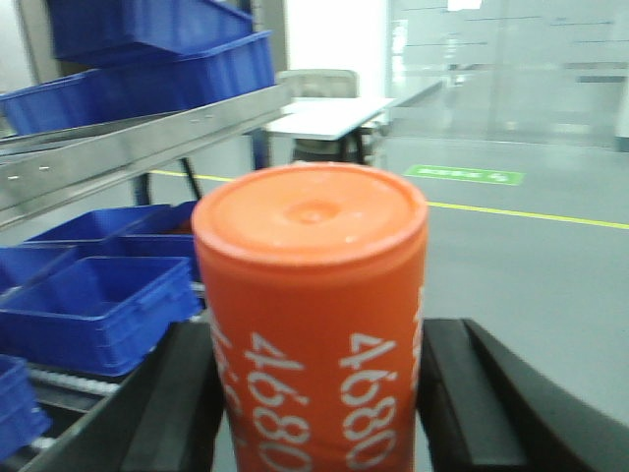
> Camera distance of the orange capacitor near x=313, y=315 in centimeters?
8 cm.
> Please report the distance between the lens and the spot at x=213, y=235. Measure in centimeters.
8 cm.
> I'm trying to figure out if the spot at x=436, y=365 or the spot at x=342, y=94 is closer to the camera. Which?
The spot at x=436, y=365.
